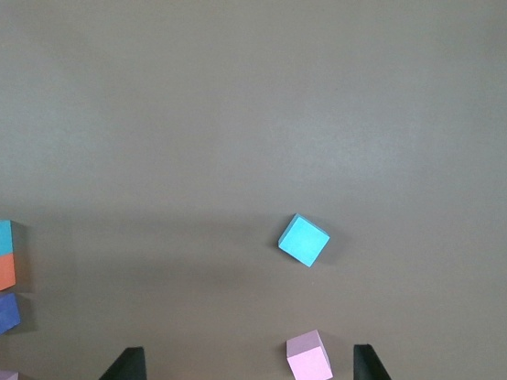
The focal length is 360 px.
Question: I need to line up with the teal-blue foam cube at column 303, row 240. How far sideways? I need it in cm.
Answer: 6.1 centimetres right

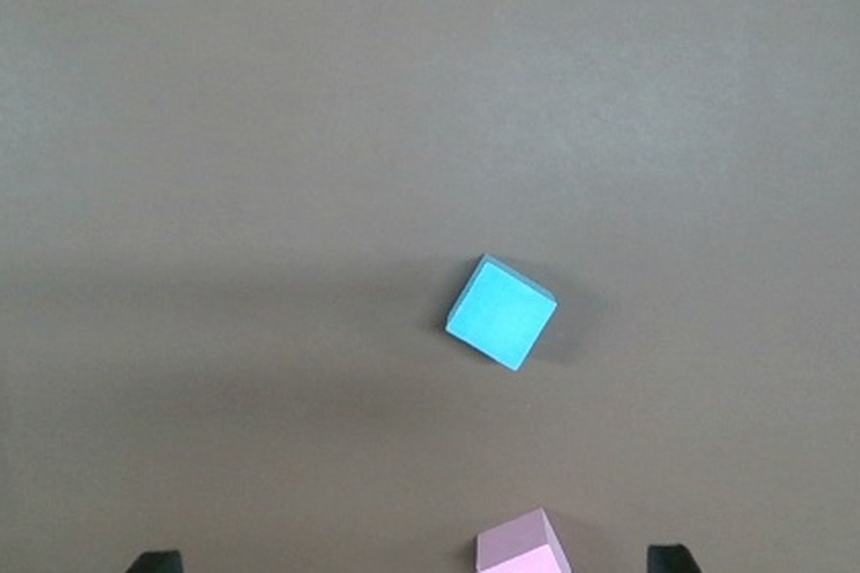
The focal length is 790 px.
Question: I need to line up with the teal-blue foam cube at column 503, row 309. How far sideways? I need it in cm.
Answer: 3.8 centimetres right

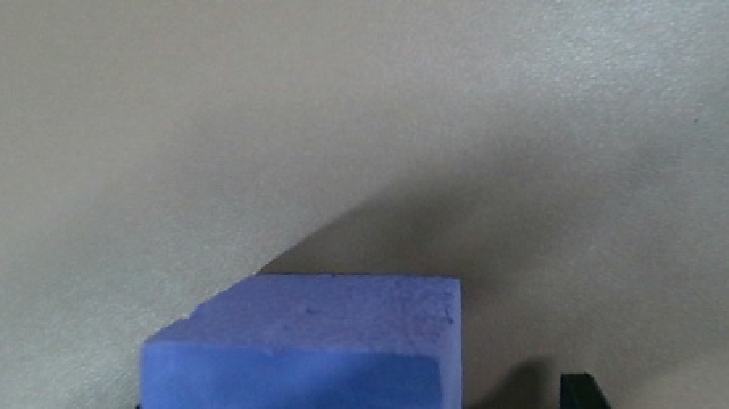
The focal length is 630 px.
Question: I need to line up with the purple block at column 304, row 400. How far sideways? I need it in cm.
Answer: 1.0 centimetres left

